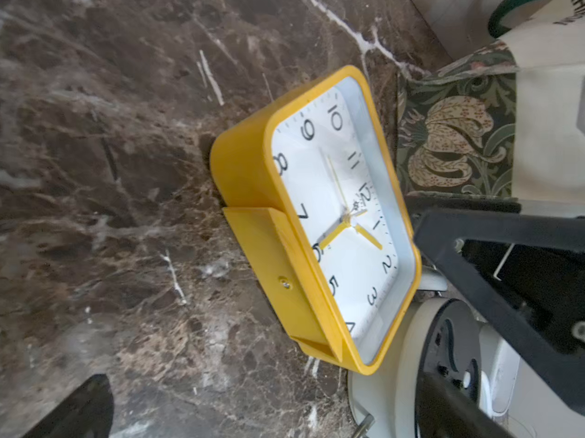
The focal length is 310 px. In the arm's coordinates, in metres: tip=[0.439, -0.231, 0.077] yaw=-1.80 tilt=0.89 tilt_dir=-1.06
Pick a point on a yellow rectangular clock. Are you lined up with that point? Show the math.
Yellow rectangular clock: at (300, 164)
Going straight down, the gripper lands at: (172, 344)
Error right in the picture ≈ 0.053 m
Error up in the picture ≈ 0.080 m
Picture right, in the arm's axes = (cos(yaw), sin(yaw)) = (cos(-1.80), sin(-1.80)) = (-0.227, -0.974)
Picture up, in the arm's axes = (-sin(yaw), cos(yaw)) = (0.974, -0.227)
Move = error right × picture right + error up × picture up = 0.053 × (-0.227, -0.974) + 0.080 × (0.974, -0.227) = (0.066, -0.070) m
Target = tip + move = (0.439, -0.231) + (0.066, -0.070) = (0.505, -0.301) m
Length of the move = √(0.066² + (-0.070)²) = 0.096 m
Lined up (within 0.02 m)? 0.096 ≥ 0.02, so no
